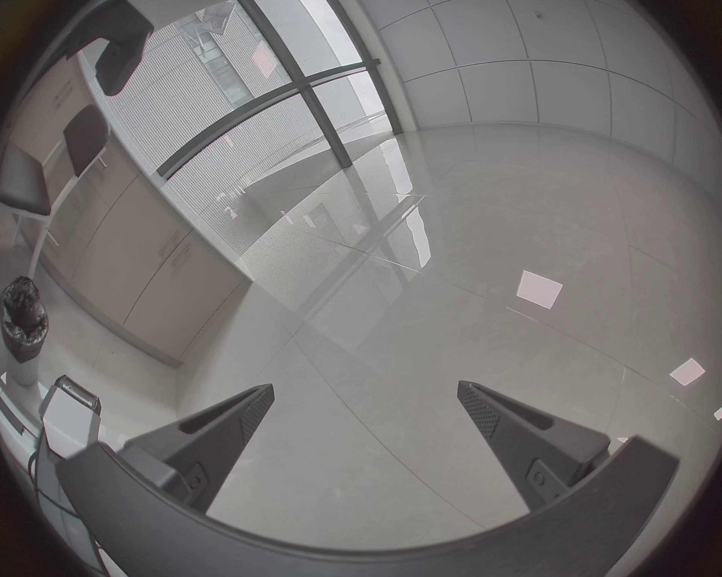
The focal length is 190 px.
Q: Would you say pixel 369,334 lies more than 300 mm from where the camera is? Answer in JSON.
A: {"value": true}
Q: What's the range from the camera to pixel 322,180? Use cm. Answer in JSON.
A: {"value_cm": 156.4}
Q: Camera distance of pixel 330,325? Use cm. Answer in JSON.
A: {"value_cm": 56.7}
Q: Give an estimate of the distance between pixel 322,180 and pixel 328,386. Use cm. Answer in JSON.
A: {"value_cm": 165.6}
